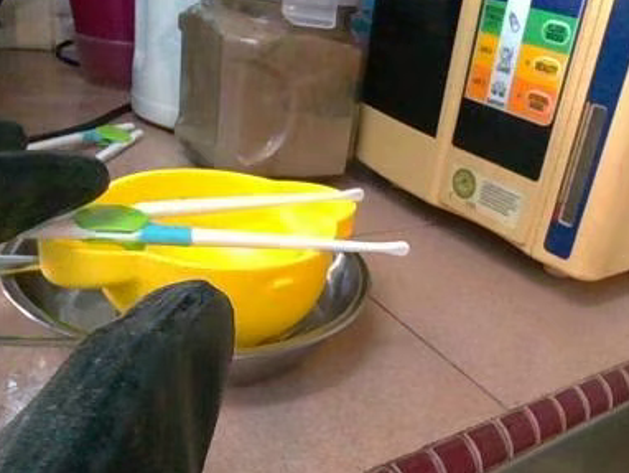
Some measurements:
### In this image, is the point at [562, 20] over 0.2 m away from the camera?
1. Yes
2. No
1.

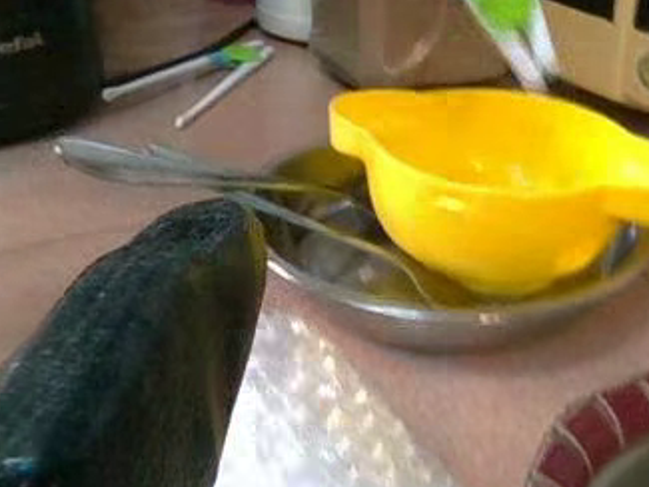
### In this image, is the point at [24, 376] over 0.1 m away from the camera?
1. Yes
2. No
2.

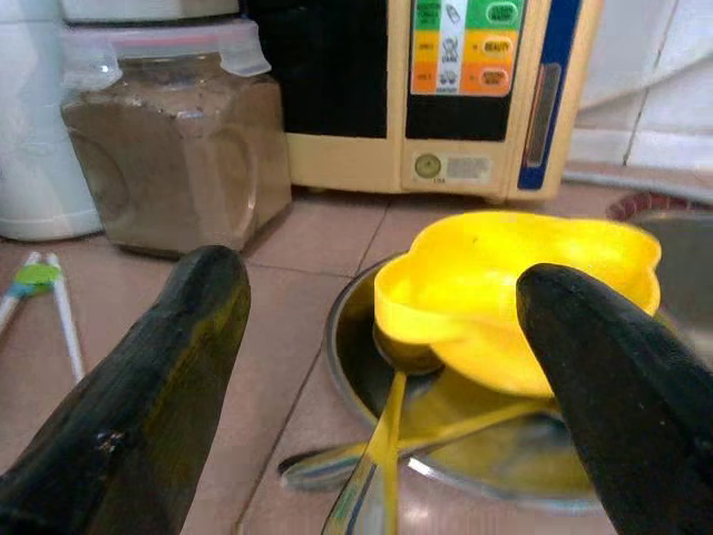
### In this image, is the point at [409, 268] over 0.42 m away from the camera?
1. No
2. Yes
1.

